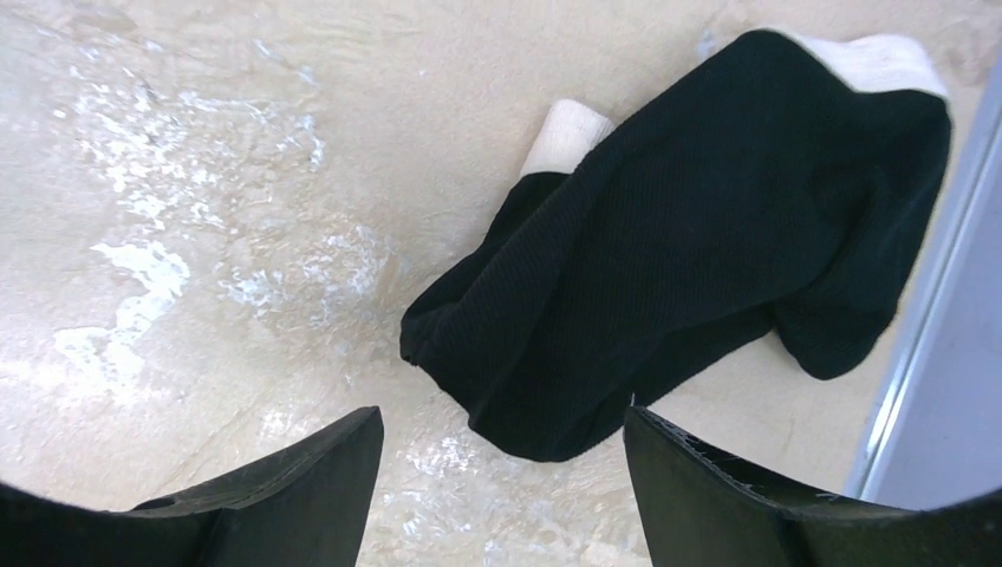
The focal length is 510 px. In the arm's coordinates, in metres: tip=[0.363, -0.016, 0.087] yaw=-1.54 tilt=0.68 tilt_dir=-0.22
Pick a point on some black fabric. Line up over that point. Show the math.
Black fabric: pixel (728, 227)
Spot straight below the gripper: (489, 395)
Gap right in the image ≈ 0.097 m
Gap up in the image ≈ 0.055 m
Image right, in the arm's axes = (cos(yaw), sin(yaw)) = (cos(-1.54), sin(-1.54)) = (0.031, -1.000)
Image up, in the arm's axes = (-sin(yaw), cos(yaw)) = (1.000, 0.031)
Move = gap right · image right + gap up · image up = 0.097 · (0.031, -1.000) + 0.055 · (1.000, 0.031) = (0.058, -0.095) m
New position = tip + move = (0.363, -0.016) + (0.058, -0.095) = (0.421, -0.111) m
Distance to move = √(0.058² + (-0.095)²) = 0.111 m
Lined up before moving (within 0.02 m)? 0.111 ≥ 0.02, so no
